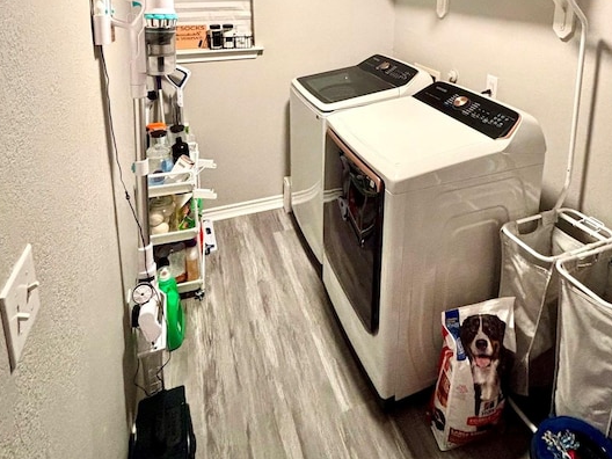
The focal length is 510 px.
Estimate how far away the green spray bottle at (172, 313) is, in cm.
209.2
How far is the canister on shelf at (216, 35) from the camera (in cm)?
276.2
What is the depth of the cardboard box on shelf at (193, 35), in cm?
275.4
